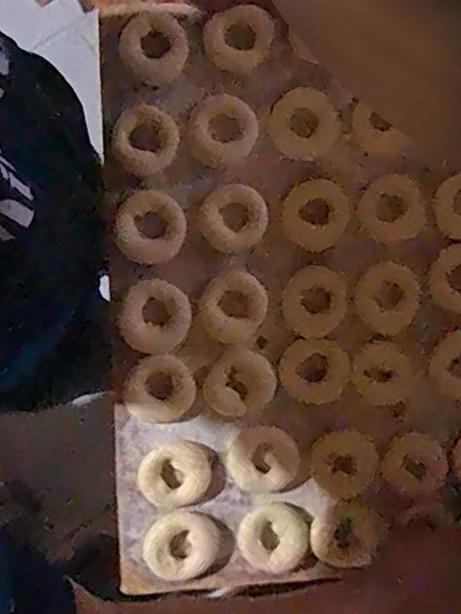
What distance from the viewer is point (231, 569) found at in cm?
62.4

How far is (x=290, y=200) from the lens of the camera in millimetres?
612

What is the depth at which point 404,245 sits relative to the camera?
0.621 m

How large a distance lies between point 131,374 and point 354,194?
29.1 cm

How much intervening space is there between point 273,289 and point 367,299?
0.321ft

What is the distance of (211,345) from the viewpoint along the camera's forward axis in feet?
2.000

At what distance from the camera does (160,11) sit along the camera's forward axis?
59.0cm

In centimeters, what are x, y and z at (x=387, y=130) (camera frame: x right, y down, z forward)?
(16.3, -18.4, 61.6)

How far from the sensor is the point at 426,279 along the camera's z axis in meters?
0.622

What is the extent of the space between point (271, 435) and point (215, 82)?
1.187 ft

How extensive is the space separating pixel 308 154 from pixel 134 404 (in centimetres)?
31.1

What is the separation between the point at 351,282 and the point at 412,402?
138mm

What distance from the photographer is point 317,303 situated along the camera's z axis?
2.019 feet

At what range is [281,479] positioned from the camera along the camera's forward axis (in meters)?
0.622

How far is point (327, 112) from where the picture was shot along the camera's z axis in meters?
0.606

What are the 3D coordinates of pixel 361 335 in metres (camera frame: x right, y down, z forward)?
(0.133, 0.029, 0.620)

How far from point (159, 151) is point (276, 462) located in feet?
1.095

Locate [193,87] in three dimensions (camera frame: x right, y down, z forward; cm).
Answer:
(-3.8, -22.7, 60.5)
